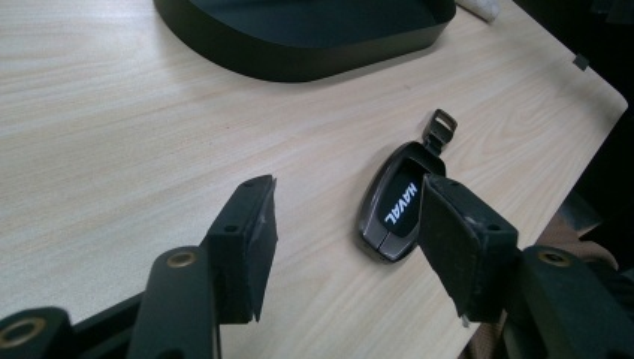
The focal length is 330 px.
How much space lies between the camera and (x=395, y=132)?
0.768 ft

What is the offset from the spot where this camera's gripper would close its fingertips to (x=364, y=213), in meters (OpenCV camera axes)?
(0.015, 0.010, 0.059)

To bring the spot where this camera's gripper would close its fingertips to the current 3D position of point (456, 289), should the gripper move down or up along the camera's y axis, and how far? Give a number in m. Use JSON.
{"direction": "down", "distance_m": 0.019}

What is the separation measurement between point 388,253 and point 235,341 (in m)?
0.082

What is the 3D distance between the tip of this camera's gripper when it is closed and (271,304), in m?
0.064

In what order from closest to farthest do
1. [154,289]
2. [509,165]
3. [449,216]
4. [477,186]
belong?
[154,289]
[449,216]
[477,186]
[509,165]

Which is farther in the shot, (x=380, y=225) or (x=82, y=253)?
(x=380, y=225)

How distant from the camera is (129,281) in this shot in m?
0.128

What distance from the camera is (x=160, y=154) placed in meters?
0.160

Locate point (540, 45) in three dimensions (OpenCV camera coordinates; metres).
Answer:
(0.312, -0.188, 0.450)

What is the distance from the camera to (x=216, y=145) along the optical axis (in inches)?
6.87

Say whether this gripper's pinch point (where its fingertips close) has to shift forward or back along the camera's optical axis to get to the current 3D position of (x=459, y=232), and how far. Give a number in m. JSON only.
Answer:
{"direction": "back", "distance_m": 0.037}

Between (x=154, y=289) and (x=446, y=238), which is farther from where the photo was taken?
(x=446, y=238)

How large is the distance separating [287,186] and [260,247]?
3.70 inches

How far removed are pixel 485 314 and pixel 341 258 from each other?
0.097 meters

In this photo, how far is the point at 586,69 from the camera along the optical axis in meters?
0.470

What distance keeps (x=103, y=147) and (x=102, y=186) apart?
0.069 feet

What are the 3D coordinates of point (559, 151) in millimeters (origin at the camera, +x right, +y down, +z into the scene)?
(233, -27, 309)

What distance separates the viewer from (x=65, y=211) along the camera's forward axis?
13.2 cm

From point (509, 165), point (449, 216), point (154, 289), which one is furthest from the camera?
point (509, 165)

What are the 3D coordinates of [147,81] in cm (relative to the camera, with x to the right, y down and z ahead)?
(-9.4, -5.5, 17.9)

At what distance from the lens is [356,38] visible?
0.280 m

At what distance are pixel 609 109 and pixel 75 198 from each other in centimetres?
56.4

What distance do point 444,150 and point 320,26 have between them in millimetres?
143

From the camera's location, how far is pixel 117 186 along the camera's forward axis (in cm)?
14.5

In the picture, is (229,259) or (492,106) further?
(492,106)

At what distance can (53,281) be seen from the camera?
12.0 centimetres
